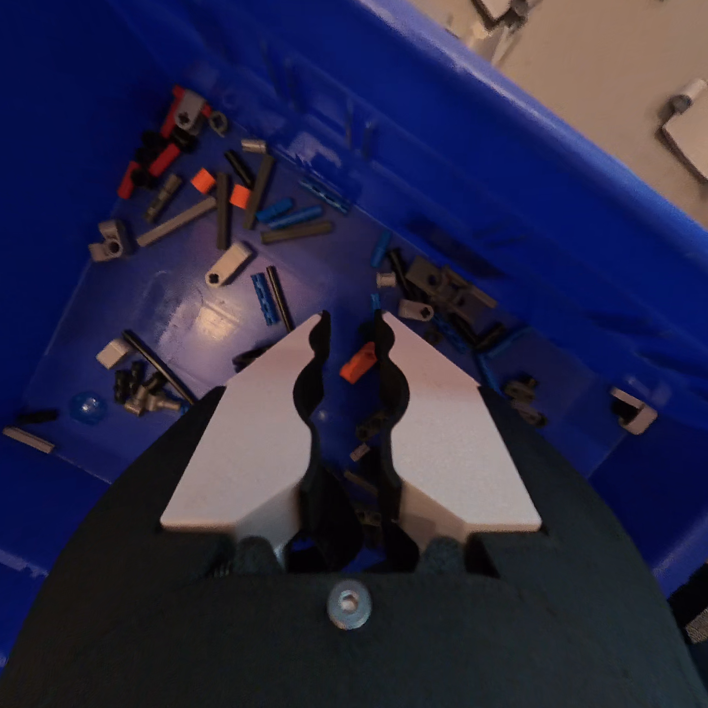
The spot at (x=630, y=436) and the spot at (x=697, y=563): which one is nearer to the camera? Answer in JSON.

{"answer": "spot at (x=697, y=563)"}

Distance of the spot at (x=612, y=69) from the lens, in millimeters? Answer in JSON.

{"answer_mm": 150}

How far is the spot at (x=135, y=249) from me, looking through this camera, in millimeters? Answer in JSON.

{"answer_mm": 162}

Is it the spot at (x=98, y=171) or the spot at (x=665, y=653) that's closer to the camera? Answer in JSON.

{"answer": "spot at (x=665, y=653)"}

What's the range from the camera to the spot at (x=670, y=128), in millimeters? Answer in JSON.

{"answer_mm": 151}

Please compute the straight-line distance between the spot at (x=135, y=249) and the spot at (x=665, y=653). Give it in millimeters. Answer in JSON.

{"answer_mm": 200}

